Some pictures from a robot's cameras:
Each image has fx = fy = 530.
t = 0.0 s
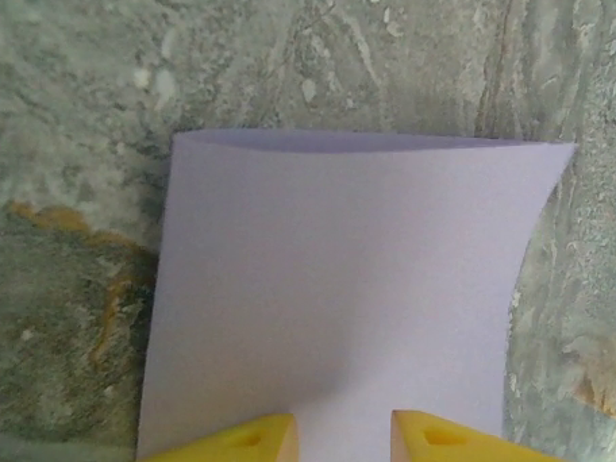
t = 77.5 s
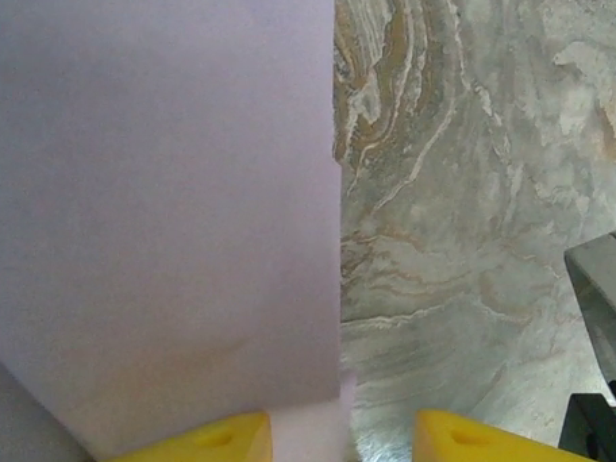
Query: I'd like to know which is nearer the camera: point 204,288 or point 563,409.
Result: Point 204,288.
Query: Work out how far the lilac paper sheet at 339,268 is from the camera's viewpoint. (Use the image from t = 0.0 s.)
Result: Approx. 8.5 centimeters.
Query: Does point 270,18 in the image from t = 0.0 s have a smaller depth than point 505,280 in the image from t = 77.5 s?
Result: Yes.
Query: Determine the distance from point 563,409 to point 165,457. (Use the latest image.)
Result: Approx. 23.7 centimeters.
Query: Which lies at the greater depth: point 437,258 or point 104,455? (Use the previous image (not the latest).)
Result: Point 437,258.
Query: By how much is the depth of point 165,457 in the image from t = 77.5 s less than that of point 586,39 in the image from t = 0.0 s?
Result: 4.8 centimeters.
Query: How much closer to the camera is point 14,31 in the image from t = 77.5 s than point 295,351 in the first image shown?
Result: 3.0 centimeters.
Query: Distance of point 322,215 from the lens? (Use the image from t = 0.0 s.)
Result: Approx. 7.9 centimeters.
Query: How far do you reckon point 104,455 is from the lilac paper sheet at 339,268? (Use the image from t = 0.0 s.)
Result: Approx. 4.2 centimeters.
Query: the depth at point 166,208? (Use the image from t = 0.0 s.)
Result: Approx. 6.4 centimeters.
